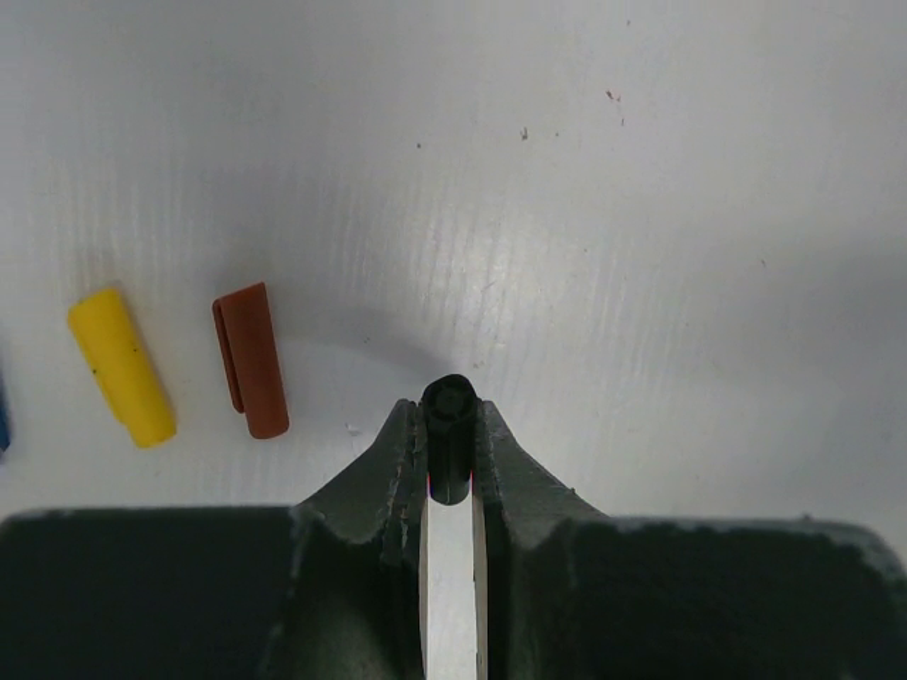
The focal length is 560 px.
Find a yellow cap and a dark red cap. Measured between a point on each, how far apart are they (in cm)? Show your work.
Yellow cap: pixel (121, 367), depth ≈ 13.9 cm
Dark red cap: pixel (251, 360), depth ≈ 14.4 cm
Offset in the image plane ≈ 3.1 cm
Depth offset = 14.4 − 13.9 = 0.5 cm
Total distance = √(offset in the image plane² + depth offset²) = √(3.1² + 0.5²) = 3.1 cm
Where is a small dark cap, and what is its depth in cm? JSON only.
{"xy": [449, 400], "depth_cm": 12.8}
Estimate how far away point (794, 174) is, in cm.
17.2
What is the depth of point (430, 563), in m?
0.182
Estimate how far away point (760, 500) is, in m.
0.203
